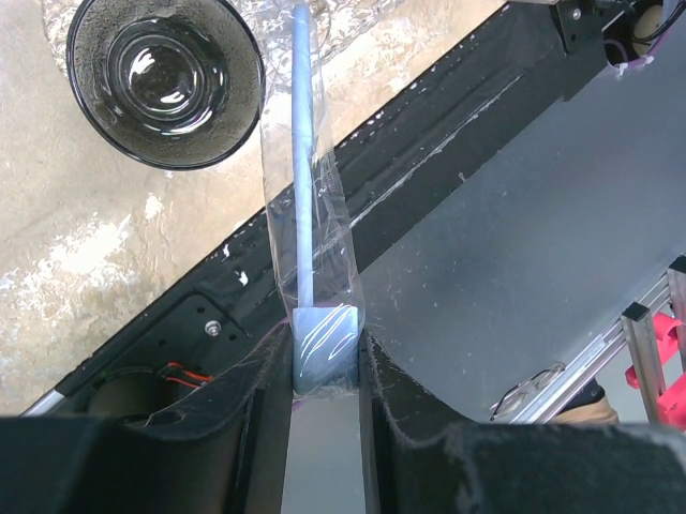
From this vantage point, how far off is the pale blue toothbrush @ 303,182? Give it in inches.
It's 6.0 in away.
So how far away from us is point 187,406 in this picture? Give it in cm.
Approximately 7.4 cm.
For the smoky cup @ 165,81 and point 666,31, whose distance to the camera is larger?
point 666,31
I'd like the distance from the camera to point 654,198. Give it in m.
Looks like 0.575 m.
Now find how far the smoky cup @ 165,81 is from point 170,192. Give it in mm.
Roughly 78 mm in a straight line.
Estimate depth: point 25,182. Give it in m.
Maybe 0.268 m.
